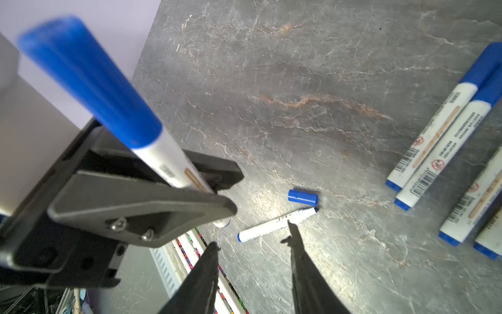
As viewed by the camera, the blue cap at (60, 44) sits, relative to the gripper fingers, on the left.
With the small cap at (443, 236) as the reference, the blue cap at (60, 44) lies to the left in the picture.
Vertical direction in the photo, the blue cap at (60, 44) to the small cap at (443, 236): down.
